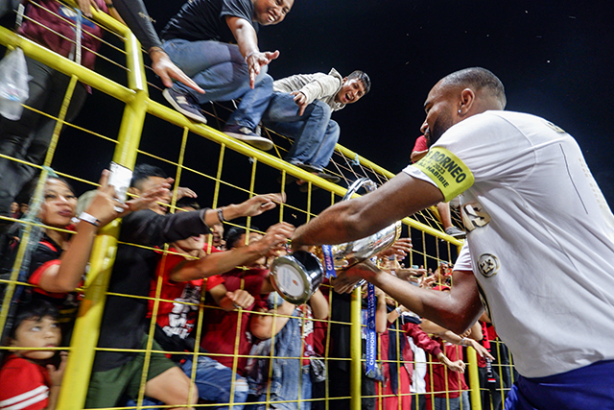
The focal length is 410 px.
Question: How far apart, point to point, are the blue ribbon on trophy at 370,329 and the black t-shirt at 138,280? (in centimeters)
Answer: ~92.7 centimeters

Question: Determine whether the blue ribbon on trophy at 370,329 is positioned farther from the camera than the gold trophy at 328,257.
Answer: Yes

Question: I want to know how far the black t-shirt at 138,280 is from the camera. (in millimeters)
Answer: ~1395 millimeters

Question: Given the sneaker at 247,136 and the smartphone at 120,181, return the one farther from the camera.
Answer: The sneaker

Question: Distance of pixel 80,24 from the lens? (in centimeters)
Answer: ~164.0 centimeters

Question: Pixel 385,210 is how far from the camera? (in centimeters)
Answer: ~105.9 centimeters

